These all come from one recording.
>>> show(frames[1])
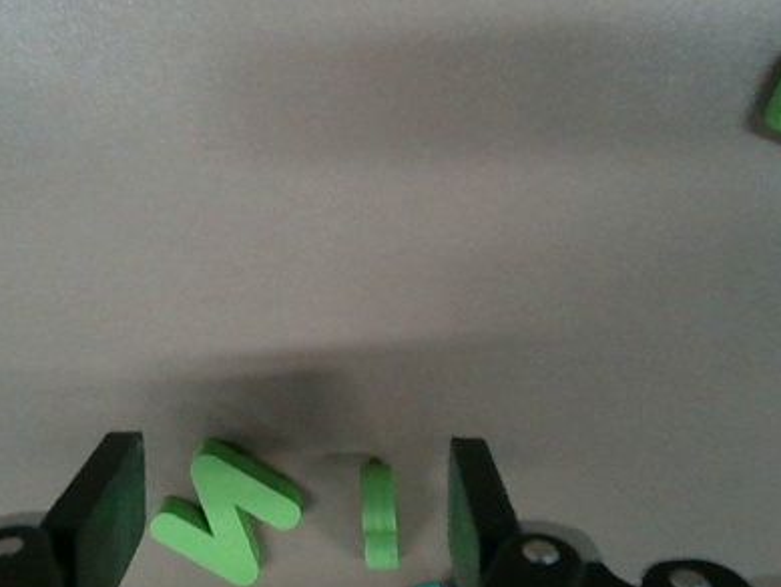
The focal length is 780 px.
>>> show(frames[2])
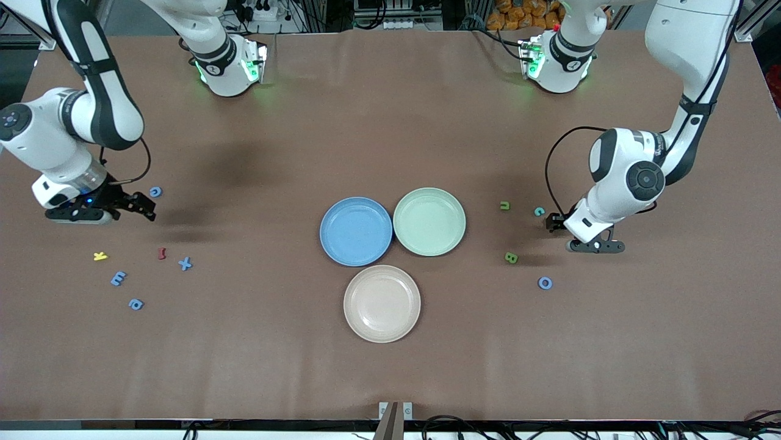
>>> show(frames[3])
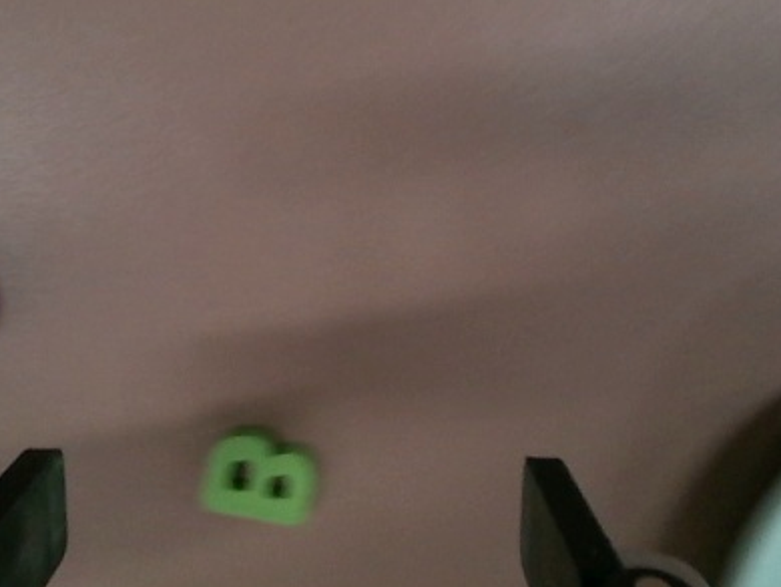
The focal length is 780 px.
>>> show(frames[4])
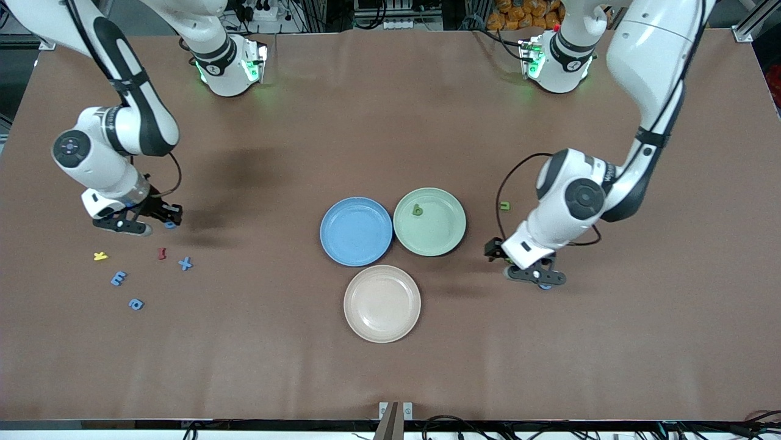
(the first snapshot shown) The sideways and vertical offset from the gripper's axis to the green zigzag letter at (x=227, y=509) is 0.8 inches left and 0.8 inches down.
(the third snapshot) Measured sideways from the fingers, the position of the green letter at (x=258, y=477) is 0.6 inches left.
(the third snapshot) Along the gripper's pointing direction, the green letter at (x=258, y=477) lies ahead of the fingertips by 2.8 inches.
